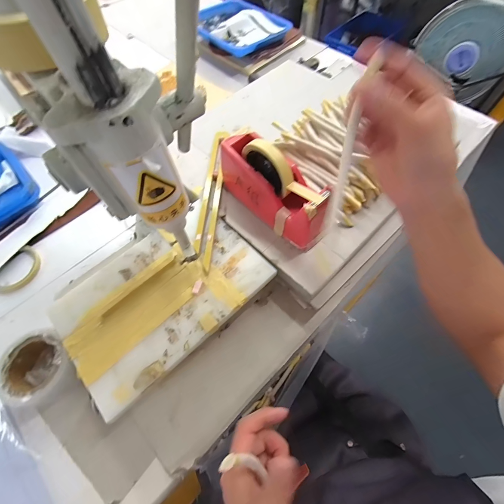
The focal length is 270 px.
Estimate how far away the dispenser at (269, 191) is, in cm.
42.1
